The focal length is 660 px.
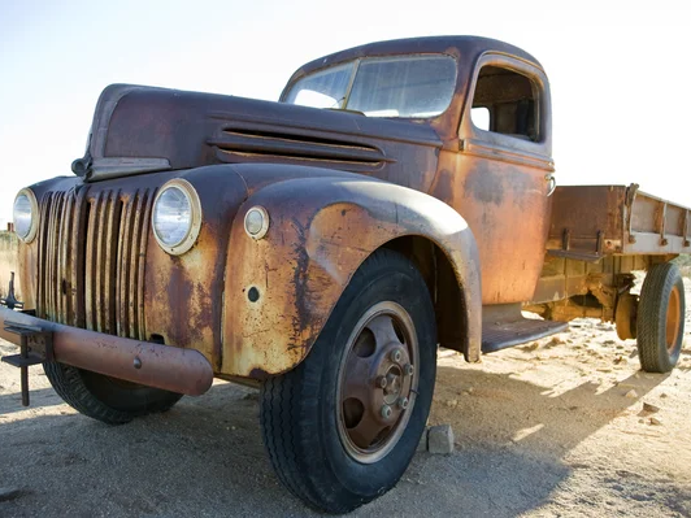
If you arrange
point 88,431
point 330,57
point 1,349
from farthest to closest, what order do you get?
point 1,349 > point 330,57 > point 88,431

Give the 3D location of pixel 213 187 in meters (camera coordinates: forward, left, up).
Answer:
(2.31, 0.46, 0.25)

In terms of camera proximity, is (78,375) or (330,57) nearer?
(78,375)

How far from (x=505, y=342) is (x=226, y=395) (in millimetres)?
1838

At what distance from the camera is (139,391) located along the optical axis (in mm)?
3551

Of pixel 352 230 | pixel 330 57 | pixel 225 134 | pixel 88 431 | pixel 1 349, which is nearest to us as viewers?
pixel 352 230

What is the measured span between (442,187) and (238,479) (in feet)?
5.97

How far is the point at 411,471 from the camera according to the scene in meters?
2.97

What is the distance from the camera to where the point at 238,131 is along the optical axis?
2881 mm

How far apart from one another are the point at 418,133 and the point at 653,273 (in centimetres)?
324

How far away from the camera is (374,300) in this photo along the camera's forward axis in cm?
255

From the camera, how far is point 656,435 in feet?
12.2

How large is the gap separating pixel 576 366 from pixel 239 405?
10.2ft

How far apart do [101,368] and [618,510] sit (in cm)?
209

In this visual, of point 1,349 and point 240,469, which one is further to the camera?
point 1,349

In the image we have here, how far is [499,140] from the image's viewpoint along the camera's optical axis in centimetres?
395

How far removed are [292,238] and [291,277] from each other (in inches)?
5.1

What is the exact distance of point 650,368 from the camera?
5.48 meters

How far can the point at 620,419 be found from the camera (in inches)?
158

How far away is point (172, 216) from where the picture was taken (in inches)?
92.0

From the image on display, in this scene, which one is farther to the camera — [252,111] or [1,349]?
[1,349]

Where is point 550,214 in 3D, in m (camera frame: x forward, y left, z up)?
(4.62, -1.42, 0.31)

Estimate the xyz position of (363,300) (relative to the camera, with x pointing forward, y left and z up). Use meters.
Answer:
(2.46, -0.06, -0.15)
